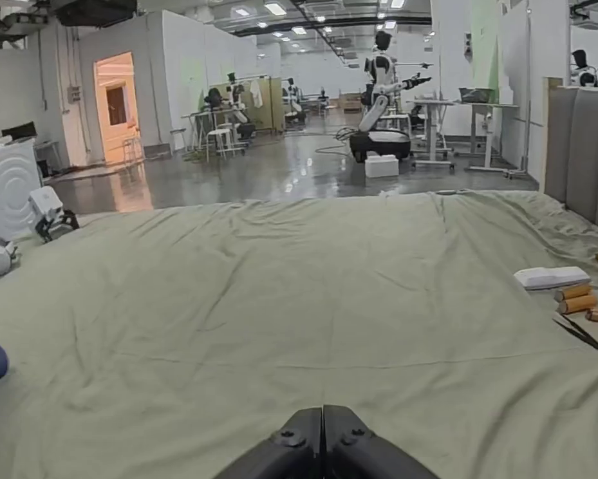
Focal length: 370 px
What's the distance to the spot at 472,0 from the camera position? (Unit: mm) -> 3554 mm
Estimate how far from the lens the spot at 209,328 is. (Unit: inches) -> 21.4 in
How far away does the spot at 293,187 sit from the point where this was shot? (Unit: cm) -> 360.5 cm
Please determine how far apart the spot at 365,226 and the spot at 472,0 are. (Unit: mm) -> 4415 mm
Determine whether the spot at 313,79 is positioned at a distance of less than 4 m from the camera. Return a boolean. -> false
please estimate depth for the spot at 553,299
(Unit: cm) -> 49.5 cm
